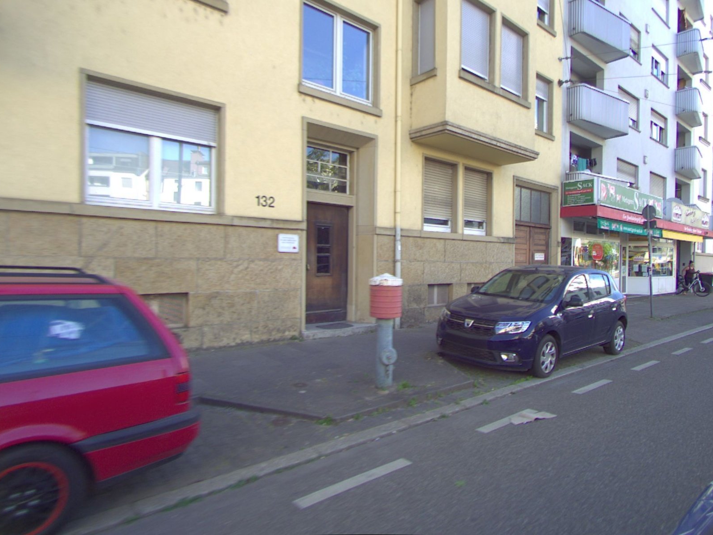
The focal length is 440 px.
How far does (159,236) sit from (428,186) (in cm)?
606

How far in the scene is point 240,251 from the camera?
7.20 m

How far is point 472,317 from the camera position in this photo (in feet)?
20.7

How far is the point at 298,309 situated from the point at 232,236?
1.71m

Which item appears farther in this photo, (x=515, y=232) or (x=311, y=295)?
(x=515, y=232)

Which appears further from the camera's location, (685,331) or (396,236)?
(685,331)

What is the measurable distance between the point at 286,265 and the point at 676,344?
765cm

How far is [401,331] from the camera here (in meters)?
8.69

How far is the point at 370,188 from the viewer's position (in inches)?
355

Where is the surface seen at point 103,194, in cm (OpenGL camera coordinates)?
(-349, 97, -620)

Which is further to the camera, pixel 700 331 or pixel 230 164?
pixel 700 331

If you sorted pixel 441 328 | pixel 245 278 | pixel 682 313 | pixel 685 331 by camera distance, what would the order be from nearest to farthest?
1. pixel 441 328
2. pixel 245 278
3. pixel 685 331
4. pixel 682 313

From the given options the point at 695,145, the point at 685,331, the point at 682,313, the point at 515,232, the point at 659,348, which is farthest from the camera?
the point at 695,145

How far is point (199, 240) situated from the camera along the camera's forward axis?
6.77 m

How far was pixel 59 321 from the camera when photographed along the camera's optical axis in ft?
8.60

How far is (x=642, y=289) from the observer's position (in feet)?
64.2

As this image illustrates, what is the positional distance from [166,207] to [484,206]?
795cm

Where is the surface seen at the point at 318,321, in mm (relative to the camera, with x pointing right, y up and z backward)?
(-750, -1036, -8848)

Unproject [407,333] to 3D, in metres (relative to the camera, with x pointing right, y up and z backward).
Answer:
(0.98, -1.21, -8.45)

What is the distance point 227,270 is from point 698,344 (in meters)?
8.99

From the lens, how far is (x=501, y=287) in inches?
280

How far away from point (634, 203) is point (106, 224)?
15.7m

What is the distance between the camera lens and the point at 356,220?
30.1 ft
